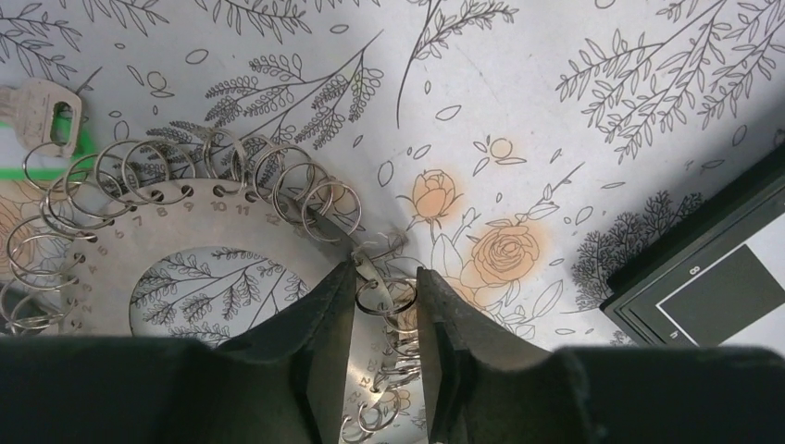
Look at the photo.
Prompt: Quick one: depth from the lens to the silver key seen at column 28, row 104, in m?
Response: ~0.133 metres

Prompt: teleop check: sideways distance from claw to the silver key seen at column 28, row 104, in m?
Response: left 0.122 metres

